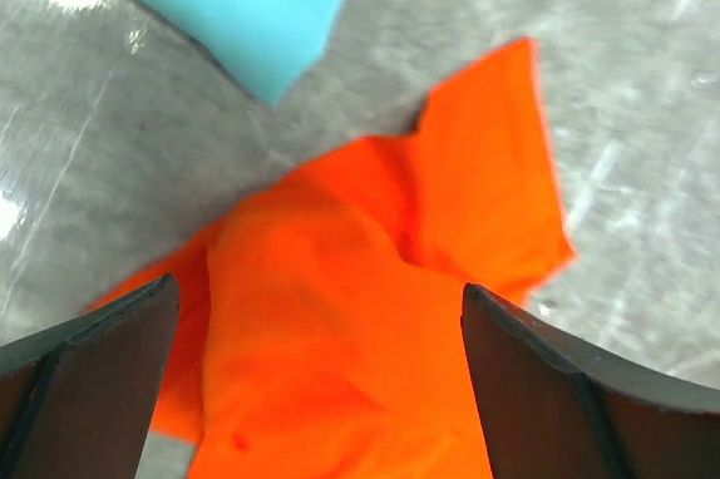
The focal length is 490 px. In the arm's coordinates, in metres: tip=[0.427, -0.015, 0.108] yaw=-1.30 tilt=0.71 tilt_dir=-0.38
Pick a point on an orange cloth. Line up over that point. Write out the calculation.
Orange cloth: at (319, 384)
Where the gripper would land: (248, 227)
Error right in the picture ~ 0.034 m
Error up in the picture ~ -0.091 m
Picture right, in the arm's axes = (cos(yaw), sin(yaw)) = (cos(-1.30), sin(-1.30)) = (0.267, -0.964)
Picture up, in the arm's axes = (-sin(yaw), cos(yaw)) = (0.964, 0.267)
Move = error right * picture right + error up * picture up = 0.034 * (0.267, -0.964) + (-0.091) * (0.964, 0.267) = (-0.079, -0.057) m
Goal = tip + move = (0.427, -0.015) + (-0.079, -0.057) = (0.348, -0.072) m
Distance to move = sqrt((-0.079)**2 + (-0.057)**2) = 0.097 m
Lined up before the move (within 0.02 m)? 0.097 >= 0.02, so no
